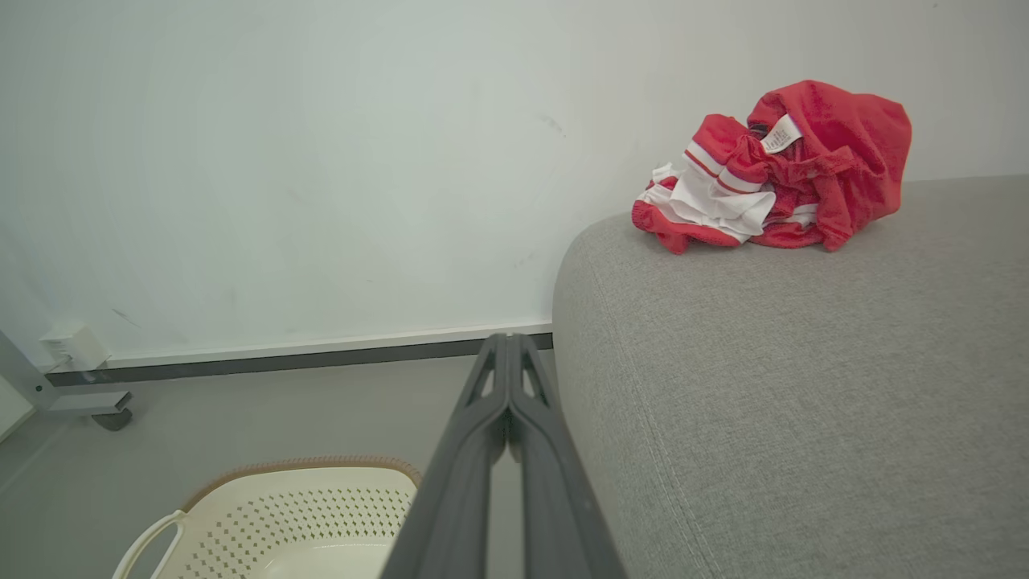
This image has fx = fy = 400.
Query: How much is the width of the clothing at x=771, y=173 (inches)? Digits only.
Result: 5.3
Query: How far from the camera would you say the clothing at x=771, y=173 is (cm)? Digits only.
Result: 34.0
